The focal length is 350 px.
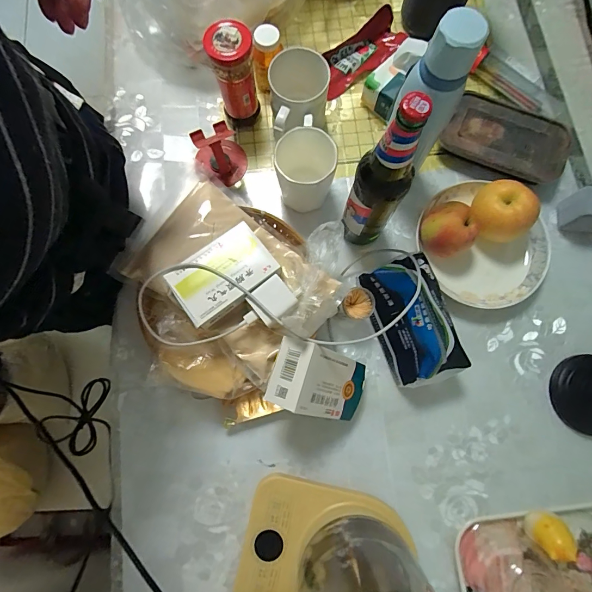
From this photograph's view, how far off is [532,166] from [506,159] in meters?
0.041

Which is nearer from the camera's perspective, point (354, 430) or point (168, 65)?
point (354, 430)

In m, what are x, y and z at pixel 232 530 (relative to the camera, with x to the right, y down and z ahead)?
(-0.089, 0.326, 0.488)

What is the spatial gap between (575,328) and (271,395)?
474 millimetres

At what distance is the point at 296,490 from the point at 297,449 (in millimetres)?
54

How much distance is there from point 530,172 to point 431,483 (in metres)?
0.498

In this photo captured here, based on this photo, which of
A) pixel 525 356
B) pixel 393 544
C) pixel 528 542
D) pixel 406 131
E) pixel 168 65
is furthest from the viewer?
pixel 168 65

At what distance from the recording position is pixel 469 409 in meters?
0.519

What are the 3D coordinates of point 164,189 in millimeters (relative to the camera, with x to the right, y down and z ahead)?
(-215, -175, 574)

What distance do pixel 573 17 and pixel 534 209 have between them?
1.515 feet

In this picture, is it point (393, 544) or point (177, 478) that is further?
point (177, 478)

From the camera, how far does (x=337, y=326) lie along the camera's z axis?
21.20 inches

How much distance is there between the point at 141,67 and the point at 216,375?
577 mm

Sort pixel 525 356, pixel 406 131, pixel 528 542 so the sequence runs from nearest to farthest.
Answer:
pixel 406 131, pixel 528 542, pixel 525 356

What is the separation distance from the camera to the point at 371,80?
0.569 metres

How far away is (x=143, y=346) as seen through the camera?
1.758 feet

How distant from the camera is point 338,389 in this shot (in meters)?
0.448

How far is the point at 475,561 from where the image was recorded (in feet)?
1.533

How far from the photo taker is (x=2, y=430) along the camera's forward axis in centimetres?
74.3

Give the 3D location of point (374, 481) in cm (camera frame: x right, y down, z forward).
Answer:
(11.2, 26.4, 49.9)

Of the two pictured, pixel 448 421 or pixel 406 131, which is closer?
pixel 406 131

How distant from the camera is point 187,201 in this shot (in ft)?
1.632

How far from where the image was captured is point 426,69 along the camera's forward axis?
381mm
